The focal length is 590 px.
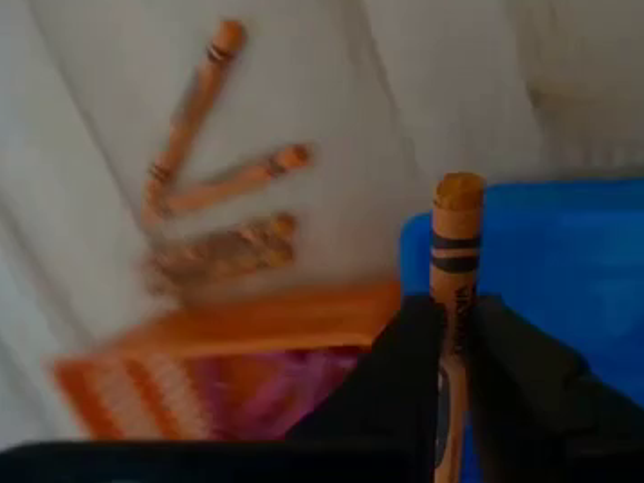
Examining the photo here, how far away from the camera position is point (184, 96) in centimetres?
24.2

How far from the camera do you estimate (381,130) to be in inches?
8.45

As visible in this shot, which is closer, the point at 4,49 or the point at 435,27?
the point at 435,27

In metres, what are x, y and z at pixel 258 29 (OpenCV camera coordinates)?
(-0.023, -0.078, 0.217)

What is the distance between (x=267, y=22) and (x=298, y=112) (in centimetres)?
3.4

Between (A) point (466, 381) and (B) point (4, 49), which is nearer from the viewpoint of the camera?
(A) point (466, 381)

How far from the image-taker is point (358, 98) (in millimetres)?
213

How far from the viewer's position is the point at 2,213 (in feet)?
1.034

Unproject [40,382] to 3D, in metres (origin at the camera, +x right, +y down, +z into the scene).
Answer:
(-0.162, 0.082, 0.367)

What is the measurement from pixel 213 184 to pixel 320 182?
0.161 ft

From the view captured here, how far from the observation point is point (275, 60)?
0.220 metres

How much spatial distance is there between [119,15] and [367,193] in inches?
4.71

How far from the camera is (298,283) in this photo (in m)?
0.261

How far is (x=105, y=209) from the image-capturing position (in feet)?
0.942

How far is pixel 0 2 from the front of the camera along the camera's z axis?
0.259m

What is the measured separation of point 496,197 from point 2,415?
0.349m

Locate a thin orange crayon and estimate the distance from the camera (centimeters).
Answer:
(453, 260), 9.3 centimeters

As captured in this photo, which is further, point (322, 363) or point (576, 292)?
point (322, 363)
